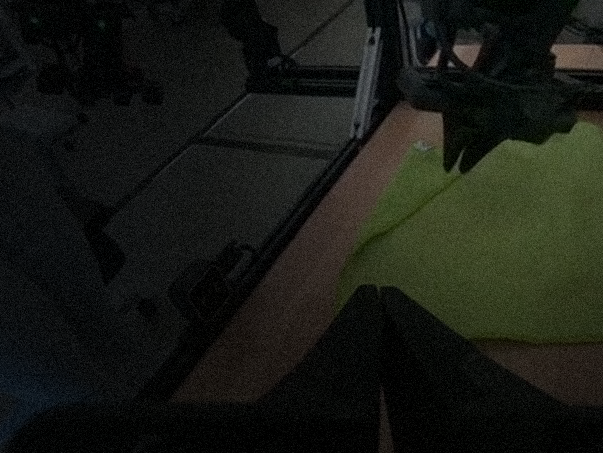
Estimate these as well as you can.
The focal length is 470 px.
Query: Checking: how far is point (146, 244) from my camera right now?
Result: 2.053 m.
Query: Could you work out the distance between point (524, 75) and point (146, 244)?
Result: 1.880 m.
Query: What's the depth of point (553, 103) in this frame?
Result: 0.391 m.
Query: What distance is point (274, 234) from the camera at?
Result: 0.526 m.
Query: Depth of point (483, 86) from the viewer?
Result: 0.398 m.
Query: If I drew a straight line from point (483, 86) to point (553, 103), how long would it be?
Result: 0.062 m.
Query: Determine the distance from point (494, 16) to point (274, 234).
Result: 0.301 m.
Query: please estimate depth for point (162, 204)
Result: 2.279 m.
